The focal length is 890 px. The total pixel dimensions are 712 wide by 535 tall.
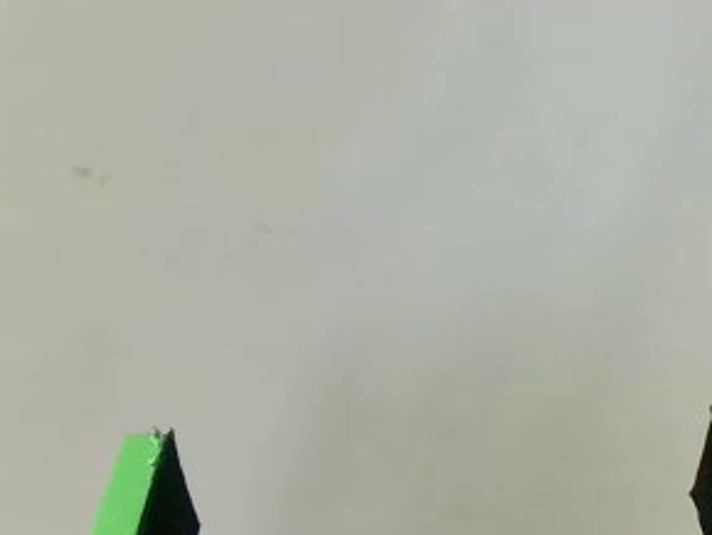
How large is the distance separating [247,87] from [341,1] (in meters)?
0.057

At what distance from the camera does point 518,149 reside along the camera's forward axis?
375 mm

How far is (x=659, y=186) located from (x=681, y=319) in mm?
58

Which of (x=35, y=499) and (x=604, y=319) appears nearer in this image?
(x=604, y=319)

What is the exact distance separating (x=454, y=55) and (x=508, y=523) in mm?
207

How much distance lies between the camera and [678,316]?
366mm

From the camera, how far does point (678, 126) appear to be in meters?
0.363

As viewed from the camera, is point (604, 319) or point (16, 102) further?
point (16, 102)

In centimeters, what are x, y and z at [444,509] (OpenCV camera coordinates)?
(3.8, 10.7, 38.5)

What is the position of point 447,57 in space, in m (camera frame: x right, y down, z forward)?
(0.039, -0.091, 0.379)

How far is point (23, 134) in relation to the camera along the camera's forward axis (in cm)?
41.3

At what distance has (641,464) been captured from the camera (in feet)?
1.215

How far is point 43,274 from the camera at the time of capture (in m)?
0.413

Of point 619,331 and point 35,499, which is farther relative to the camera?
point 35,499

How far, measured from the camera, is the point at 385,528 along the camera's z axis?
0.389 meters

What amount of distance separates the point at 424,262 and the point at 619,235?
0.084 meters

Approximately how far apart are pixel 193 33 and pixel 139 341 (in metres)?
0.144

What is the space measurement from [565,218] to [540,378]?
0.069 m

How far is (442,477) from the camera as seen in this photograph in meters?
0.385

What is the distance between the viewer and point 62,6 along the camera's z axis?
40.8 centimetres

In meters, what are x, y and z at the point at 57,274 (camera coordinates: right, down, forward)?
(-0.143, 0.004, 0.412)
